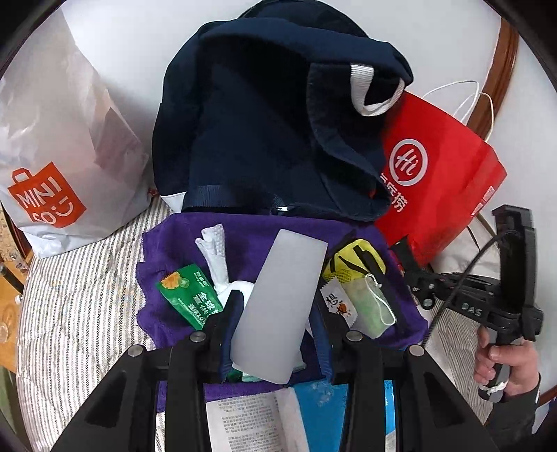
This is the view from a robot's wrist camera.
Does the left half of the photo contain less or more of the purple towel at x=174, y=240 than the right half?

more

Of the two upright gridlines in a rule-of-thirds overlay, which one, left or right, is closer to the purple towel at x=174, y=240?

left

